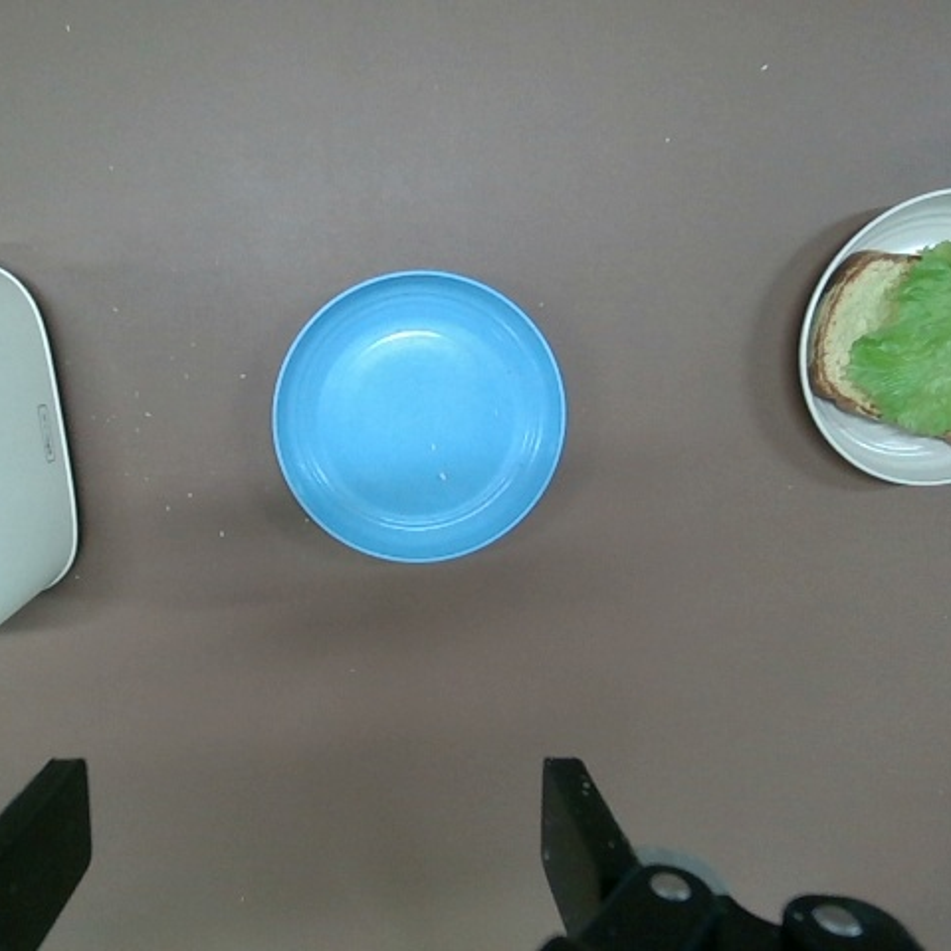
Along the gripper's pointing direction, the blue plate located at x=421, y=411 lies ahead of the fingertips by 379 mm.
The side offset from the fingertips to the blue plate works out to 47 mm to the right.
